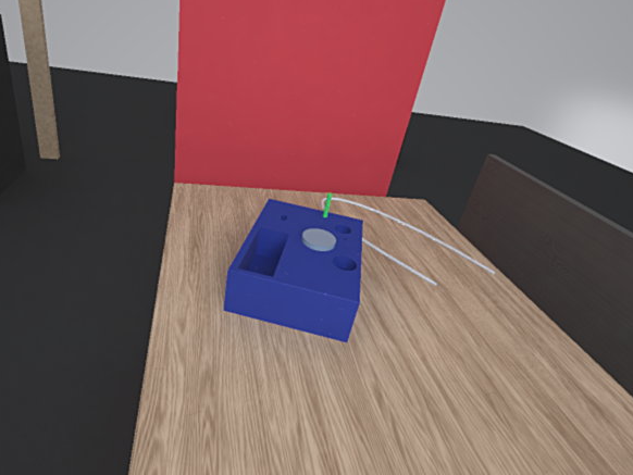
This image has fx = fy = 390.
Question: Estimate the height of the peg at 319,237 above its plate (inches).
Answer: 0.3

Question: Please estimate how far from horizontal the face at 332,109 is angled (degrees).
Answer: 90

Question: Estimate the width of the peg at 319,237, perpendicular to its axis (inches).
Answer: 1.9

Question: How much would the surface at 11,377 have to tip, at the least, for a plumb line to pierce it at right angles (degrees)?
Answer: 0

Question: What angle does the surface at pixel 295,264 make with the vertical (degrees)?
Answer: 90

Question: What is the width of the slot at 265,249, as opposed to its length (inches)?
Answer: 1.8

